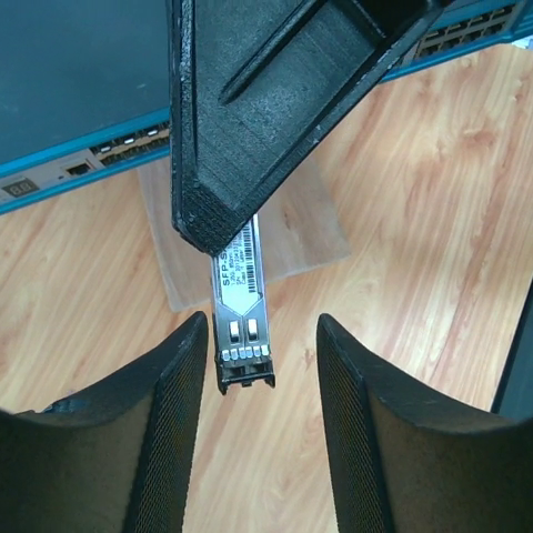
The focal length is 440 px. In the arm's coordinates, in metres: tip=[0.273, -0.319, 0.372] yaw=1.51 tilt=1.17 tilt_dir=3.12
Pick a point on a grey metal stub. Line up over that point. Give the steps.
Grey metal stub: at (239, 305)
Spot straight below the gripper: (261, 329)
Offset right in the image ~ -0.003 m
Offset up in the image ~ 0.000 m
Image right, in the arm's axes = (cos(yaw), sin(yaw)) = (cos(1.51), sin(1.51)) = (0.061, 0.998)
Image up, in the arm's axes = (-sin(yaw), cos(yaw)) = (-0.998, 0.061)
Move = offset right * image right + offset up * image up = -0.003 * (0.061, 0.998) + 0.000 * (-0.998, 0.061) = (0.000, -0.003) m
New position = tip + move = (0.273, -0.319) + (0.000, -0.003) = (0.273, -0.322) m
Distance to move = sqrt(0.000**2 + (-0.003)**2) = 0.003 m
Already lined up (within 0.02 m)? 0.003 < 0.02, so yes
